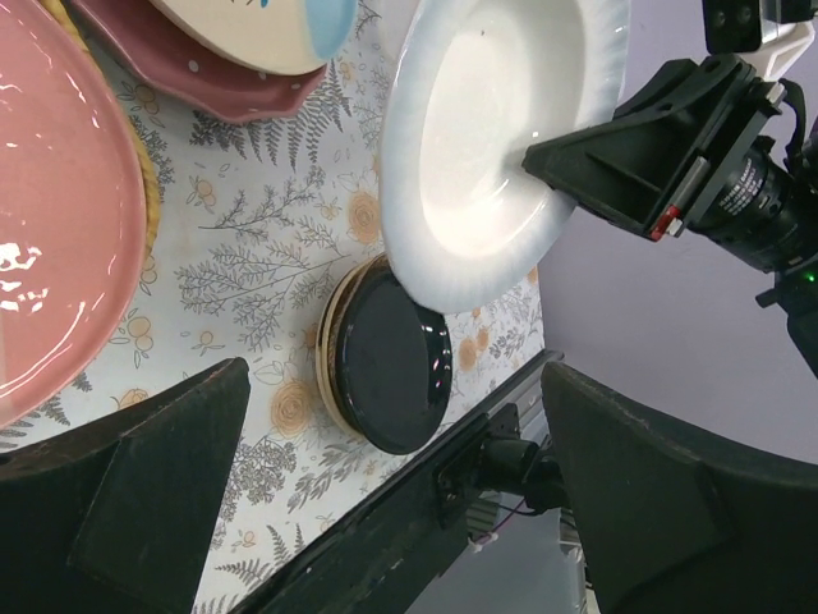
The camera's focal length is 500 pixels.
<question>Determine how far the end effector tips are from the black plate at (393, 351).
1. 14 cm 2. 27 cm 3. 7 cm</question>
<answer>2</answer>
